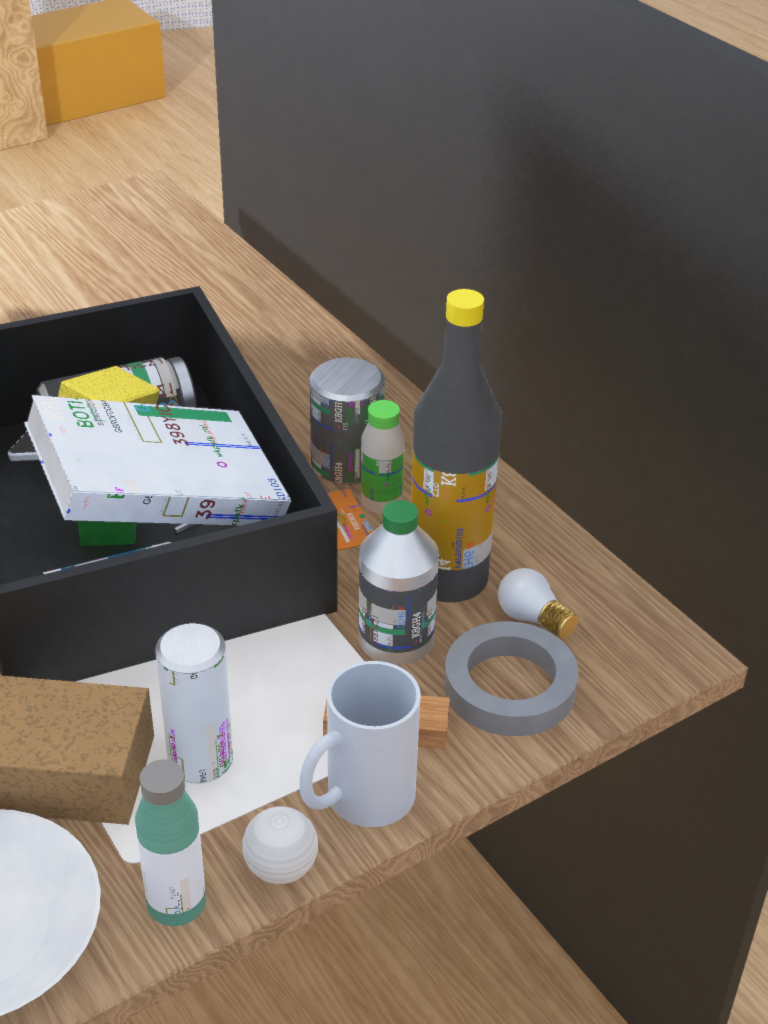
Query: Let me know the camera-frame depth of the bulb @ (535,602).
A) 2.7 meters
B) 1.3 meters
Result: B
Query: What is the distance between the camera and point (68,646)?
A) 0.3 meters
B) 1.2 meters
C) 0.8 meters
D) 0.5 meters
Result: B
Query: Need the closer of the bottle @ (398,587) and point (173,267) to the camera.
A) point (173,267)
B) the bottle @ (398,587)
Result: B
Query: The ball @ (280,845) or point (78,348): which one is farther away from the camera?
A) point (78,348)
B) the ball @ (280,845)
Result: A
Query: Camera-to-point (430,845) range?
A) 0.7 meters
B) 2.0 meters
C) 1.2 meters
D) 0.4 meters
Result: C
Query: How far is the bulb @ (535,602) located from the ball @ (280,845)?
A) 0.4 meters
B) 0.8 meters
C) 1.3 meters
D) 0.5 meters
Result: A
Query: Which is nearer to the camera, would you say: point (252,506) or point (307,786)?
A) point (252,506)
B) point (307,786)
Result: B
